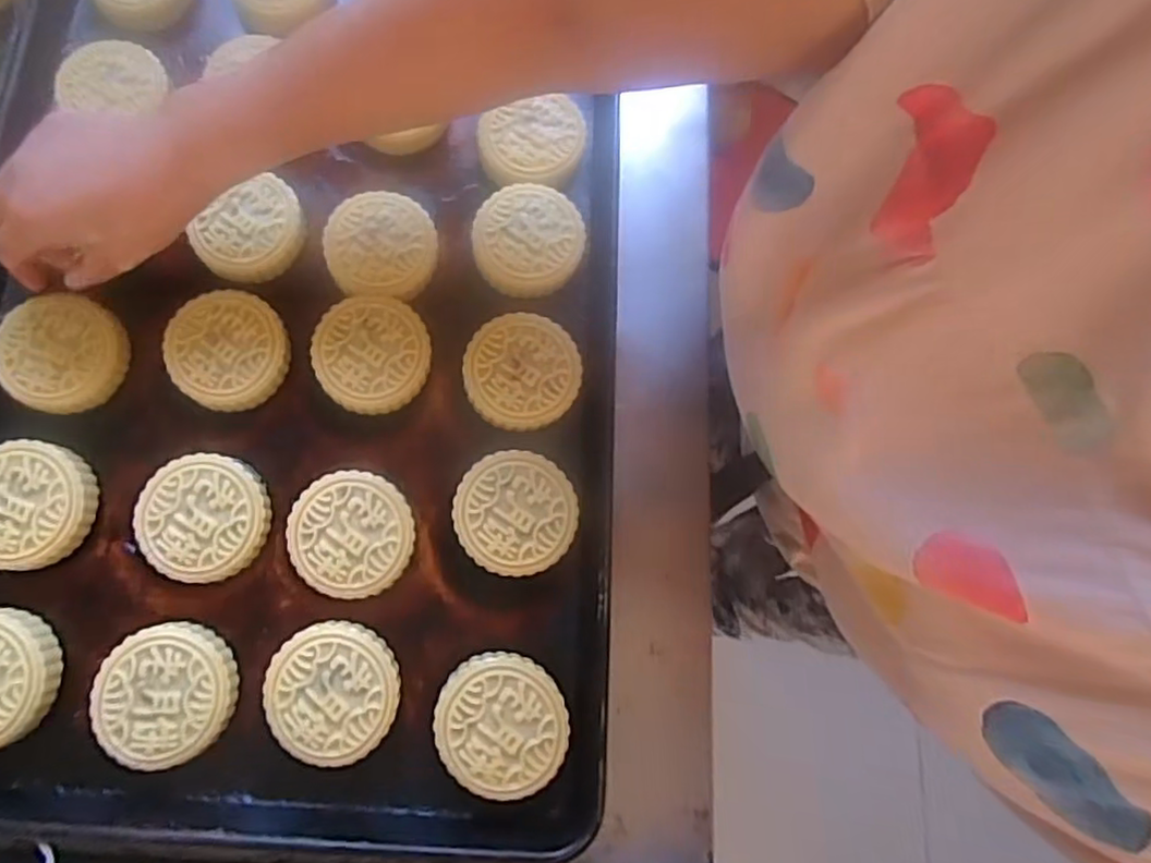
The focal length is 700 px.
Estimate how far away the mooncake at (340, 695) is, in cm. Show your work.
Endpoints: (331, 620), (331, 769)
True size ≈ 8.2 cm
Size in the image = 769 − 620 = 149 px
Depth = focal length × true size ÷ size in the image = 700 × 8.2 ÷ 149 = 38.5 cm
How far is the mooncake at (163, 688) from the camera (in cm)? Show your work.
Endpoints: (166, 622), (165, 771)
True size ≈ 8.1 cm
Size in the image = √((166 − 165)² + (771 − 622)²) = 149 px
Depth = focal length × true size ÷ size in the image = 700 × 8.1 ÷ 149 = 38.1 cm
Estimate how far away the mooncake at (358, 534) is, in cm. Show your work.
Endpoints: (285, 534), (415, 534)
True size ≈ 7.6 cm
Size in the image = 415 − 285 = 130 px
Depth = focal length × true size ÷ size in the image = 700 × 7.6 ÷ 130 = 40.9 cm
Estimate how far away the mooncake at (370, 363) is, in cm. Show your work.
Endpoints: (309, 356), (431, 356)
True size ≈ 7.6 cm
Size in the image = 431 − 309 = 122 px
Depth = focal length × true size ÷ size in the image = 700 × 7.6 ÷ 122 = 43.6 cm
